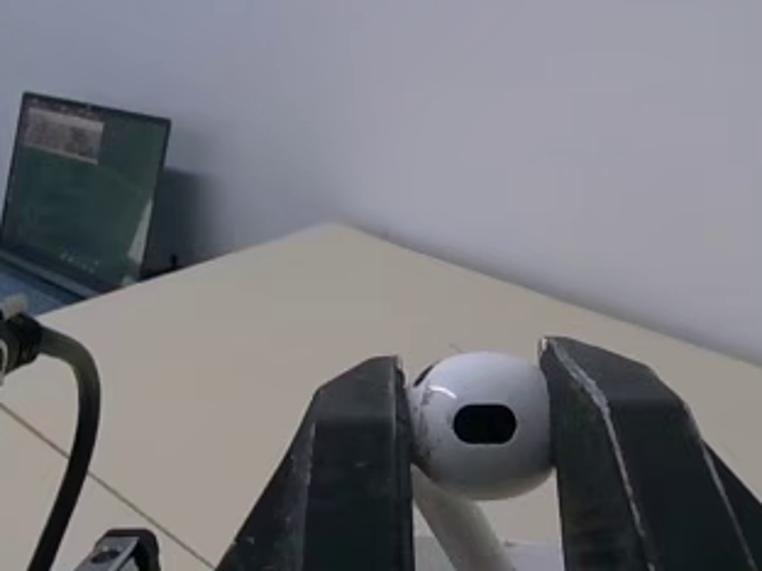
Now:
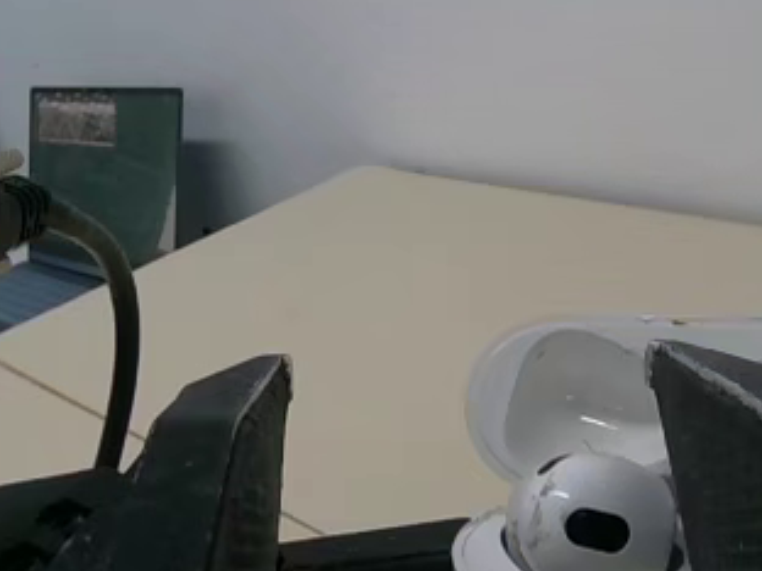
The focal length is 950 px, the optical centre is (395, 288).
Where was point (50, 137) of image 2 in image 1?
[35, 143]
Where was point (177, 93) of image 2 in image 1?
[164, 123]
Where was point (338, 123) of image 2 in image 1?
[313, 177]
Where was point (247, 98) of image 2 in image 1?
[231, 139]
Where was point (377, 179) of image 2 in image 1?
[342, 236]
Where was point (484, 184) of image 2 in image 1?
[442, 257]
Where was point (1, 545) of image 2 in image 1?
out of view
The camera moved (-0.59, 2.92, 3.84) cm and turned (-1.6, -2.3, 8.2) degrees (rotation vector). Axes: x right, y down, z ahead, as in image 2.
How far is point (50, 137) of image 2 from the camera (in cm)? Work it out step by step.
Same point in image 1: (35, 143)
Lens distortion: small
Without the rotation = (35, 143) rotated by (1.6, 2.3, -8.2) degrees = (58, 168)
Parallax in y = 168 - 137 = 31 px
Pixels from centre = 168 - 288 = -120 px
Depth = (focal length · move down - pixels from centre · move ahead) / parallax = (950 · 2.92 - (-120) · 3.84) / 31 = (2774 - (-460.8)) / 31 = 3234.8 / 31 = 104.3 cm
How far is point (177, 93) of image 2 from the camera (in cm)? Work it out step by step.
Same point in image 1: (164, 123)
Lens distortion: small
Without the rotation = (164, 123) rotated by (1.6, 2.3, -8.2) degrees = (180, 129)
Parallax in y = 129 - 93 = 36 px
Pixels from centre = 129 - 288 = -159 px
Depth = (focal length · move down - pixels from centre · move ahead) / parallax = (950 · 2.92 - (-159) · 3.84) / 36 = (2774 - (-610.56)) / 36 = 3384.56 / 36 = 94.0 cm
